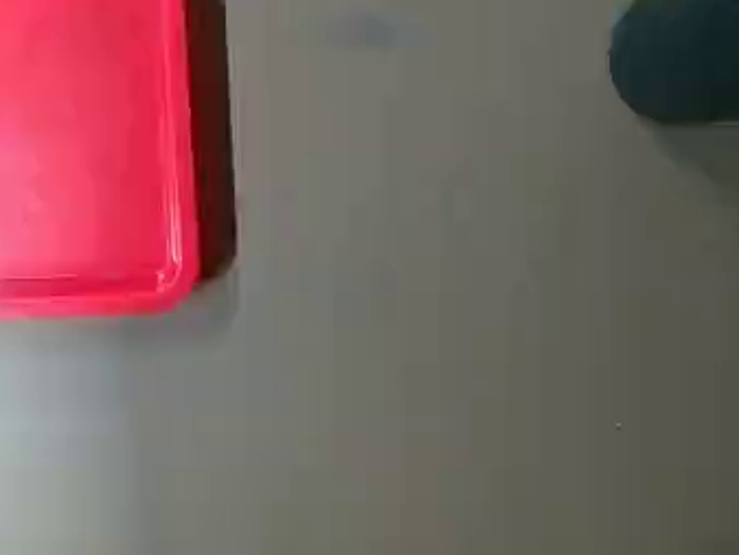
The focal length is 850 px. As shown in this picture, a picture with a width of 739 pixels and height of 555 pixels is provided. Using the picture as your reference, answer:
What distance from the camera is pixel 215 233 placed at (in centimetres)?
58.4

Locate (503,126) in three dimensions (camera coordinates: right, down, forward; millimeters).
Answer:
(88, -101, 588)

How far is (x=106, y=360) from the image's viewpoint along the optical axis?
59.2cm

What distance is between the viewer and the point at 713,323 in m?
0.618

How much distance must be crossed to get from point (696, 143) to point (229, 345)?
34.5 centimetres

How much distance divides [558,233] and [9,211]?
380 mm

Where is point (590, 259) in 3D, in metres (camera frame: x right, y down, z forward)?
(0.150, -0.012, 0.605)

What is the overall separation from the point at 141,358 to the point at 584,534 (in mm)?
345

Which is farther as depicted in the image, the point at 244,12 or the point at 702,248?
the point at 702,248

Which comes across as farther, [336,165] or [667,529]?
[667,529]

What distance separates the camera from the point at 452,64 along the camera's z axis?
57.9cm

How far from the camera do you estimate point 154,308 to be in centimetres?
55.7

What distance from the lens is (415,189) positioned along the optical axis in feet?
1.936

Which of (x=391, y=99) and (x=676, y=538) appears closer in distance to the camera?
(x=391, y=99)

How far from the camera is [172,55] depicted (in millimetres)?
535

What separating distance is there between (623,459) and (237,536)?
0.284 meters

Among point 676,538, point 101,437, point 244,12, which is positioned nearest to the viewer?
point 244,12

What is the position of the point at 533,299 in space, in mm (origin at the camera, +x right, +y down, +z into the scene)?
(112, 15, 607)

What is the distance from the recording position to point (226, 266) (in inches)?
23.16

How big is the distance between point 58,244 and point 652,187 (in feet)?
1.344

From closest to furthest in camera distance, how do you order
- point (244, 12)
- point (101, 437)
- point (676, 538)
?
point (244, 12)
point (101, 437)
point (676, 538)

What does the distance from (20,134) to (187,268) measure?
152mm

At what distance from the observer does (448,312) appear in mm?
604
